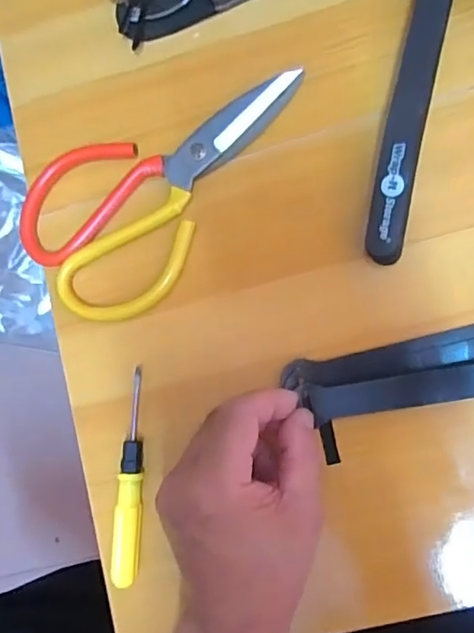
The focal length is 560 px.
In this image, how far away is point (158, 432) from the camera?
36.1 cm

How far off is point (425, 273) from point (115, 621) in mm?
287

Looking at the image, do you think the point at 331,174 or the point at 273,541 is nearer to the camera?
the point at 273,541

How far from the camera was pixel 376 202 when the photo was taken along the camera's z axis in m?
0.330

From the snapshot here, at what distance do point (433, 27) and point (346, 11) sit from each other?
63 mm

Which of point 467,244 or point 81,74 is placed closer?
point 467,244

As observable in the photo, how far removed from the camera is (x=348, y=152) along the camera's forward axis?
35.2 centimetres

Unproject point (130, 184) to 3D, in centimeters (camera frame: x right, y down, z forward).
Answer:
(-6.8, -8.5, 37.4)

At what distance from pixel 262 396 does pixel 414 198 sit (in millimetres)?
156

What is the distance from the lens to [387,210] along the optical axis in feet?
1.077

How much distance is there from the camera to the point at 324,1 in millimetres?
377

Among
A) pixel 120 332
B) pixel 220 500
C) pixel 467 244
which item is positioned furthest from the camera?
pixel 120 332

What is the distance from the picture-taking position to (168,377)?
14.53 inches

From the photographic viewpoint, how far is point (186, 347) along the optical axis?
1.218ft

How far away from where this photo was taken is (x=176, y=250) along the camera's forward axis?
14.30 inches

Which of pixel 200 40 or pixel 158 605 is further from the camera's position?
pixel 200 40

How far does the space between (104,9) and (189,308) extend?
0.221 m

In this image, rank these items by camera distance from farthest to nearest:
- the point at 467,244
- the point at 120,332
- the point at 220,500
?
the point at 120,332 → the point at 467,244 → the point at 220,500

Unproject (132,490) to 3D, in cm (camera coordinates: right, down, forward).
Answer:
(-6.3, 10.6, 34.7)

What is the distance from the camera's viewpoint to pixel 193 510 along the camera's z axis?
26.8 cm

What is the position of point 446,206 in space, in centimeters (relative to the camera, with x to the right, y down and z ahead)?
(12.9, -6.7, 33.8)

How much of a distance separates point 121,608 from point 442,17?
0.413 m

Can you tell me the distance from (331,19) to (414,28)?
61mm
